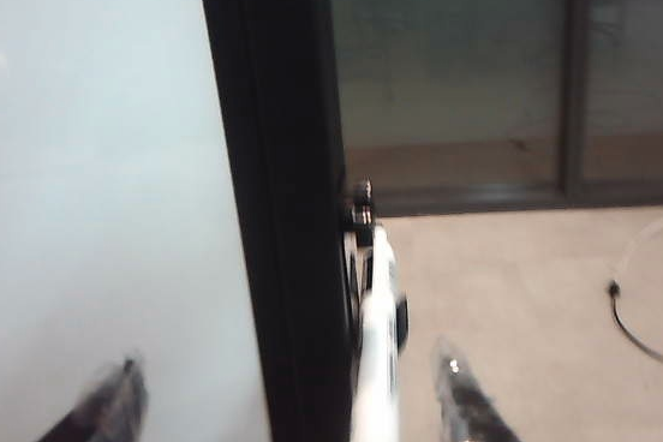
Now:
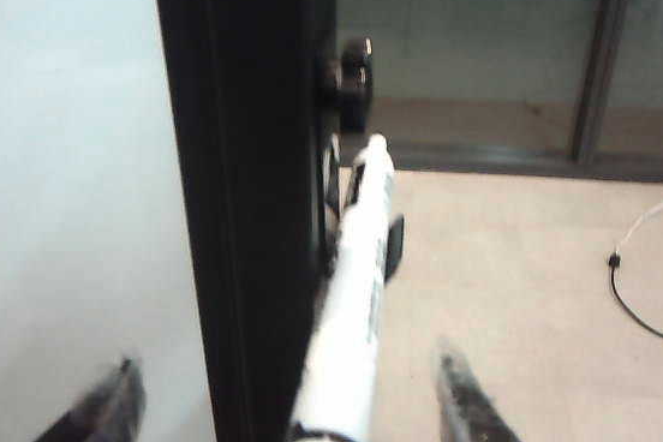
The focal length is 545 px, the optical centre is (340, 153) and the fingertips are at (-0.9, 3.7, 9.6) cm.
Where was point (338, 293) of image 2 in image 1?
[366, 367]
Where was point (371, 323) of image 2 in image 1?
[392, 388]
